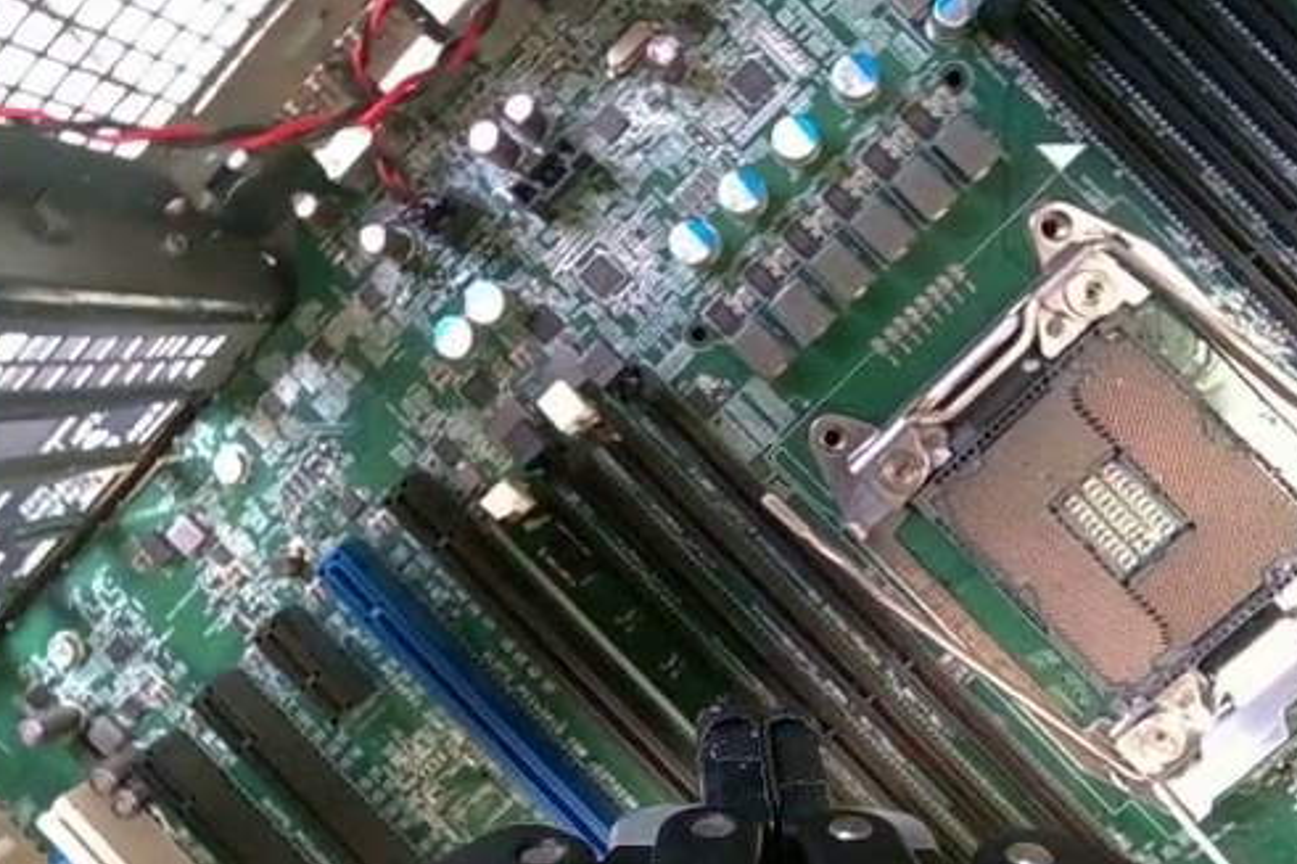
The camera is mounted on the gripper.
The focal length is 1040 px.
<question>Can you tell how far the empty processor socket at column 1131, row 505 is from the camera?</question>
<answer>19.4 cm</answer>
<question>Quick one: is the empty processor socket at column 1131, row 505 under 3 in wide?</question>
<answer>Yes</answer>
